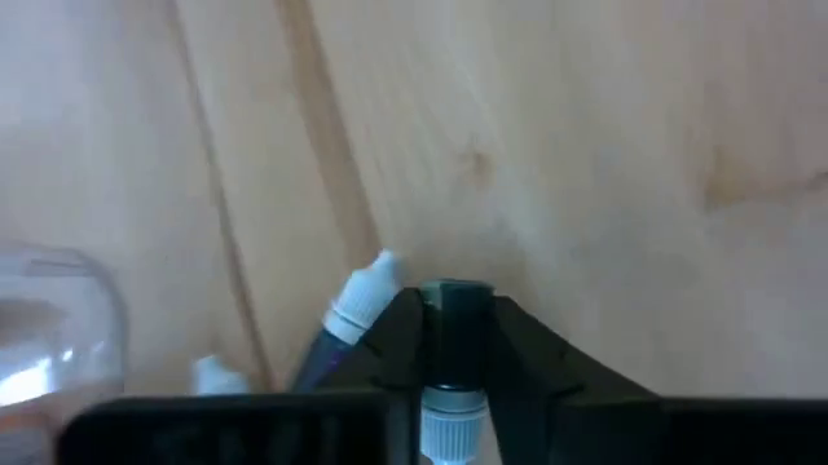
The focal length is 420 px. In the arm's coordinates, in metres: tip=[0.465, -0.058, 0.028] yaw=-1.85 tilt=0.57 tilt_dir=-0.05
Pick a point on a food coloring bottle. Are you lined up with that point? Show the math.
Food coloring bottle: pixel (453, 339)
Where the gripper would land: (456, 309)
Gap right in the image ≈ 0.001 m
Gap up in the image ≈ -0.006 m
Image right, in the arm's axes = (cos(yaw), sin(yaw)) = (cos(-1.85), sin(-1.85)) = (-0.276, -0.961)
Image up, in the arm's axes = (-sin(yaw), cos(yaw)) = (0.961, -0.276)
Move = gap right * image right + gap up * image up = 0.001 * (-0.276, -0.961) + (-0.006) * (0.961, -0.276) = (-0.006, 0.001) m
New position = tip + move = (0.465, -0.058) + (-0.006, 0.001) = (0.459, -0.057) m
Length of the move = sqrt((-0.006)^2 + 0.001^2) = 0.006 m
Lined up (within 0.02 m)? 0.006 < 0.02, so yes
